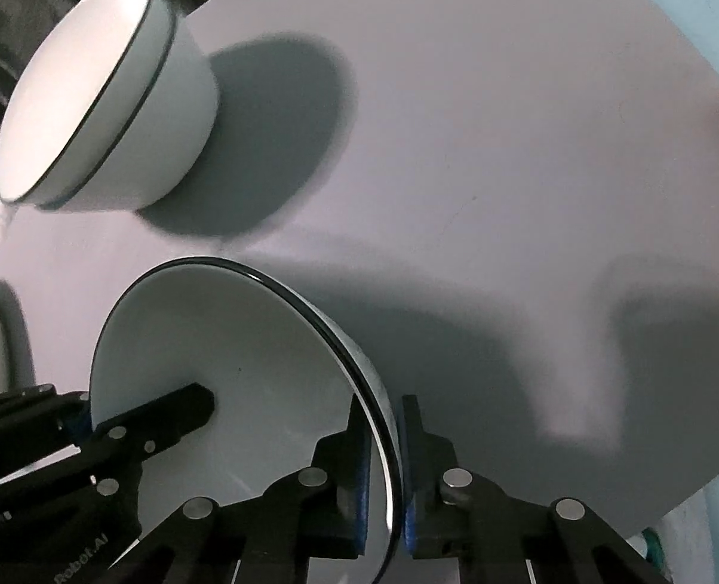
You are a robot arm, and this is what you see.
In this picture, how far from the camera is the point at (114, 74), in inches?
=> Estimated at 3.5 in.
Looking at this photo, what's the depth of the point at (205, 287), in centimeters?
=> Depth: 11.1 cm.
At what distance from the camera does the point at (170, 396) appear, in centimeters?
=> The depth is 12.7 cm.
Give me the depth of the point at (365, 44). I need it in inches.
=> Around 6.4 in.
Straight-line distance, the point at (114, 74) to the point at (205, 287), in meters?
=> About 0.085 m.
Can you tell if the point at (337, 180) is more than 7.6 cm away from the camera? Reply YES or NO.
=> YES.
